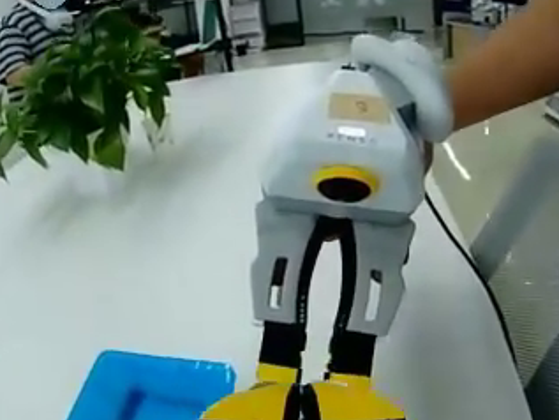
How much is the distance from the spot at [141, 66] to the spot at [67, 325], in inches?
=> ~17.1 in.
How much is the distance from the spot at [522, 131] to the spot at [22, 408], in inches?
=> ~142.1 in.
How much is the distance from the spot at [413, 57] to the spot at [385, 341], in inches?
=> ~10.0 in.
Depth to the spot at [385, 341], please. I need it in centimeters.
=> ~31.3 cm.
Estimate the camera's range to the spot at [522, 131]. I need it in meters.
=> ~2.774 m.
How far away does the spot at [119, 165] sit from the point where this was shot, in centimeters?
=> ~59.7 cm.
